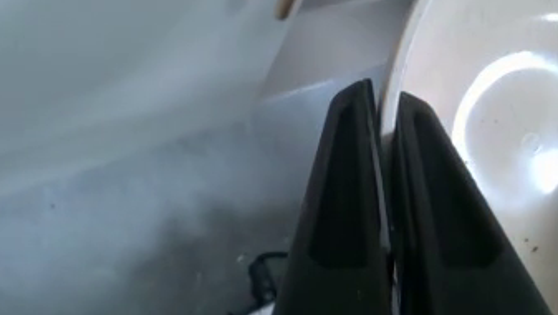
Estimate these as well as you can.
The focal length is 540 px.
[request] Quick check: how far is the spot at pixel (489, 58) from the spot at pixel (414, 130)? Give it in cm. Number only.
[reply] 8.4
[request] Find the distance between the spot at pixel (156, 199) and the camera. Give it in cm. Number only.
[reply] 83.1
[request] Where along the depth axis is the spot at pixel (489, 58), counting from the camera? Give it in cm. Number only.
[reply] 17.6
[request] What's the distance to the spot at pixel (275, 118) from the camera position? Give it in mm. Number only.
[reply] 879
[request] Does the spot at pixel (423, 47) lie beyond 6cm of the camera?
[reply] Yes
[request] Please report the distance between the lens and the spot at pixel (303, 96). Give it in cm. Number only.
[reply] 89.1
